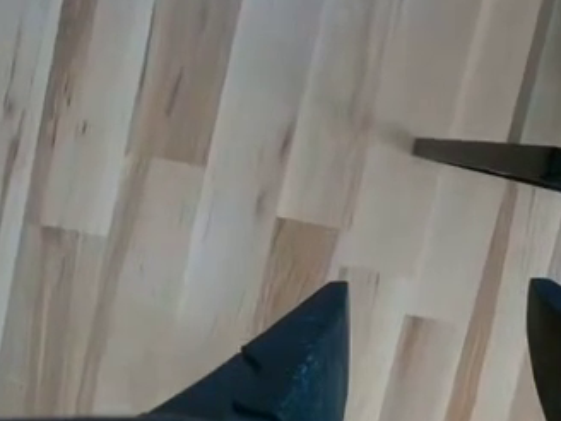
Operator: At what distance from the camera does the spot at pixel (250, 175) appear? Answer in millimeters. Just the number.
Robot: 330
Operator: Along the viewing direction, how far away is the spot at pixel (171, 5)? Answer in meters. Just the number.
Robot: 0.318
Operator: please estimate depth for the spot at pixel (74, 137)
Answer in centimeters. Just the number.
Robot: 32.7
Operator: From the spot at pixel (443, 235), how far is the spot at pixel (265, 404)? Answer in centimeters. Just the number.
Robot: 29.2
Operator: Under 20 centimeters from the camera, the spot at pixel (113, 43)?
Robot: no
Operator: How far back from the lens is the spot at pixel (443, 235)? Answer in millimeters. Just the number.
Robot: 335
